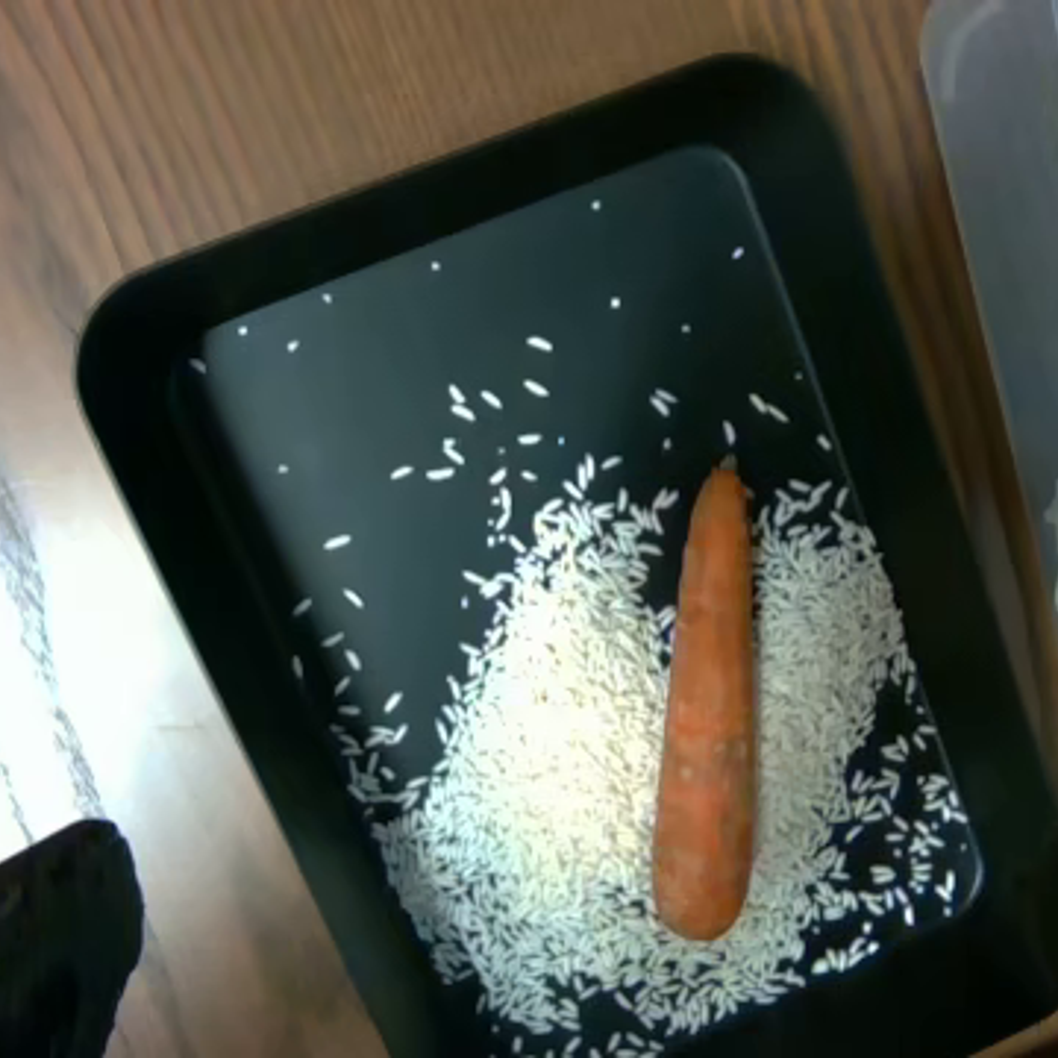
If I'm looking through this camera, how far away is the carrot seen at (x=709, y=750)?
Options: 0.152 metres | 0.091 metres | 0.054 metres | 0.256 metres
0.256 metres
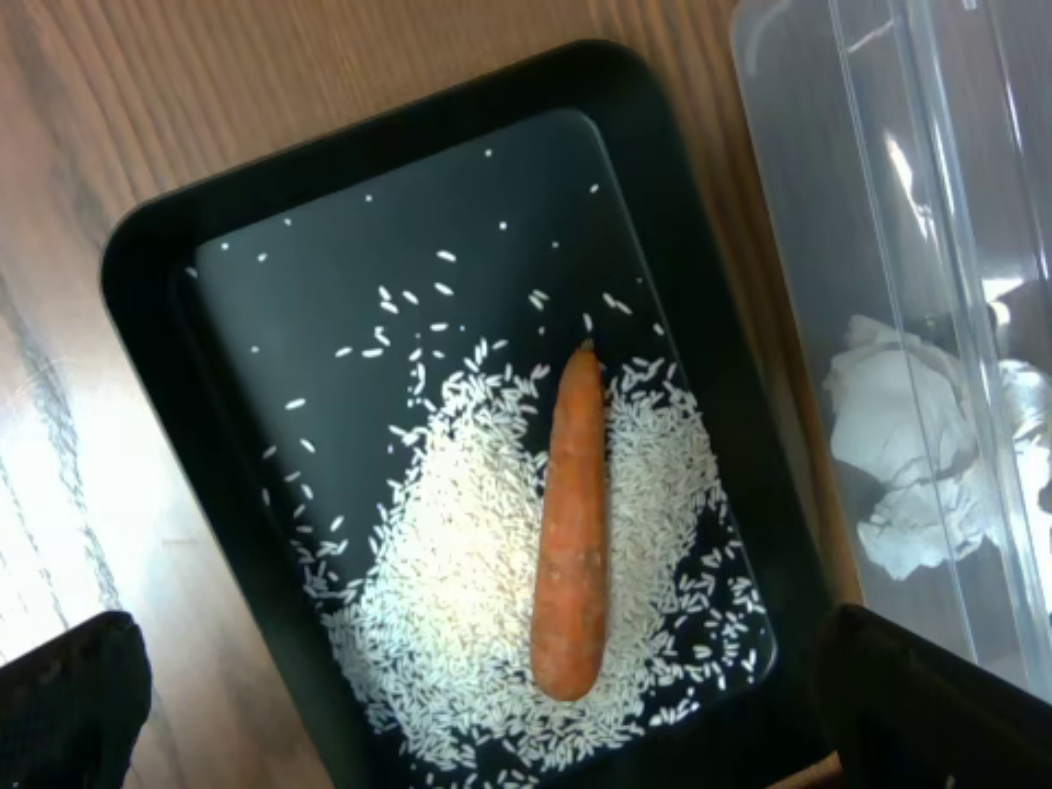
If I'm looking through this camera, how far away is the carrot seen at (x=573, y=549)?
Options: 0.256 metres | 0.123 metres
0.256 metres
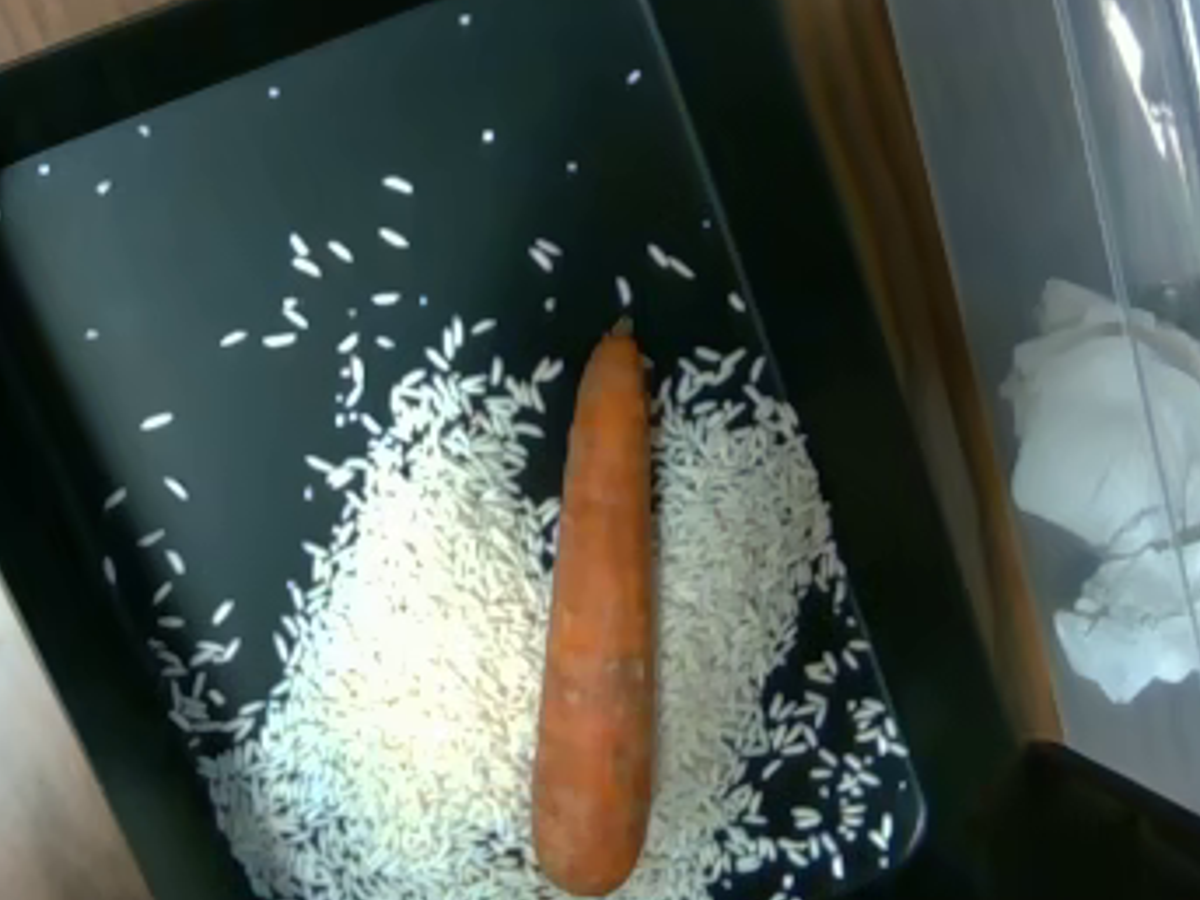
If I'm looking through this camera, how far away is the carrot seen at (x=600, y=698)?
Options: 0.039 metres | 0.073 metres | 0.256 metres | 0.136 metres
0.256 metres
